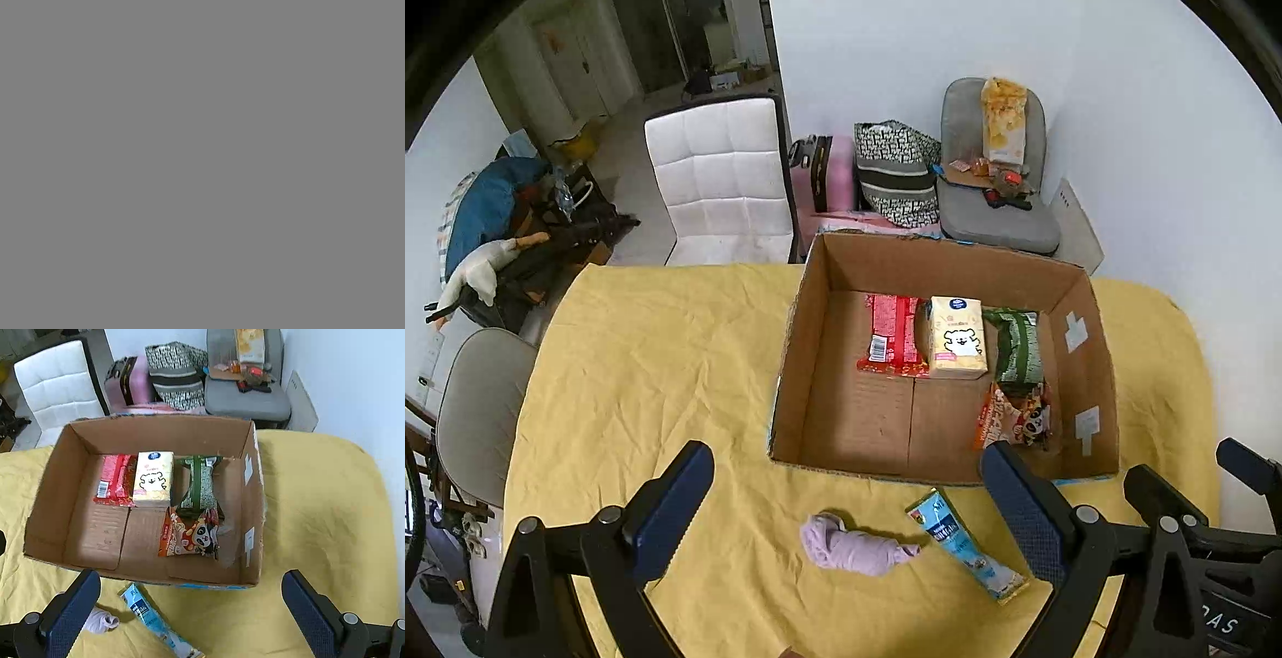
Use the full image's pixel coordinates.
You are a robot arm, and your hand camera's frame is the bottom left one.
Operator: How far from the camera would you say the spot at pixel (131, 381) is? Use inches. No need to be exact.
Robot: about 36 inches
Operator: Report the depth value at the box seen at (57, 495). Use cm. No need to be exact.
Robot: about 32 centimetres
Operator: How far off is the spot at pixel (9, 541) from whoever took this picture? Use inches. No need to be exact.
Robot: about 13 inches
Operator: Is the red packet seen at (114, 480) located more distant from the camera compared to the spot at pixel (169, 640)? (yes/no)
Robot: yes
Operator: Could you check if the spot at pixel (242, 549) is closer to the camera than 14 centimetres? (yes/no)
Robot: no
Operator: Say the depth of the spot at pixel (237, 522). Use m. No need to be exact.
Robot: about 0.36 metres
